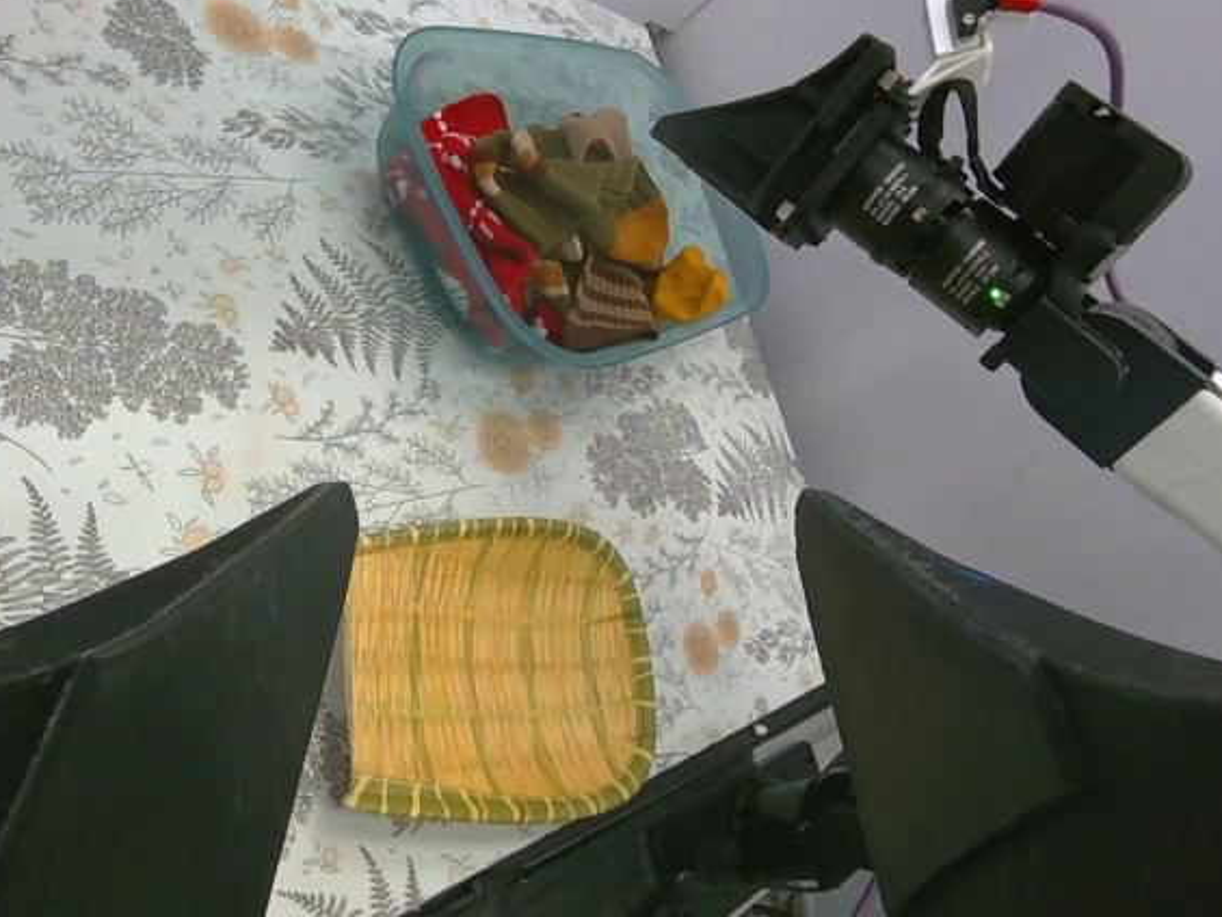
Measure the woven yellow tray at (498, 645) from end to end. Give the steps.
Real size ≈ 15.8 cm
Opposite edges: (499, 520), (499, 820)
Size in the image = 820 - 520 = 300 px
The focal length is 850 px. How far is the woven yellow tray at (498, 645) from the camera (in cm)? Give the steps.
Distance = focal length · real size / size in the image = 850 · 15.8 / 300 = 44.8 cm
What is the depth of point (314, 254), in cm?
51.4
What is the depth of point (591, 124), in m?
0.638
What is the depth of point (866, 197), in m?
0.421
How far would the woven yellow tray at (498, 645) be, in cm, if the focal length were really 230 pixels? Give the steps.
Distance = focal length · real size / size in the image = 230 · 15.8 / 300 = 12.1 cm
